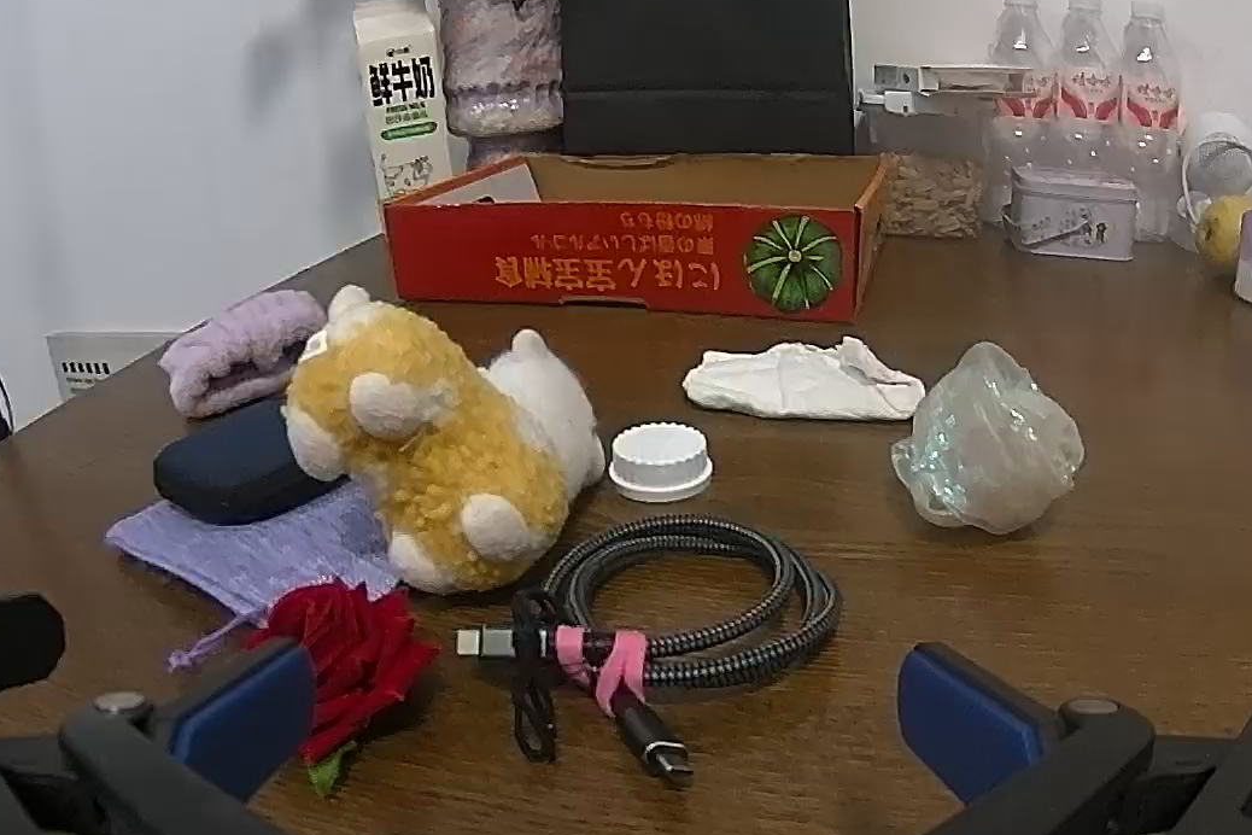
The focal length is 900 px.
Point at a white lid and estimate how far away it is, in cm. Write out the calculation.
Position in the image: (663, 462)
Edge pixels: (610, 462), (711, 462)
Apparent size = 711 − 610 = 101 px
Actual size ≈ 3.9 cm
Distance from the camera = focal length × actual size / apparent size = 900 × 3.9 / 101 = 34.8 cm
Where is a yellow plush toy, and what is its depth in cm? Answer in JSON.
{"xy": [475, 462], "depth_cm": 27.0}
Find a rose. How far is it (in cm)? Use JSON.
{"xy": [368, 659], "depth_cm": 22.8}
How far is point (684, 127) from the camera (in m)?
0.74
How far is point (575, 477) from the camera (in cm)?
32.2
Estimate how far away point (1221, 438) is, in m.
0.36
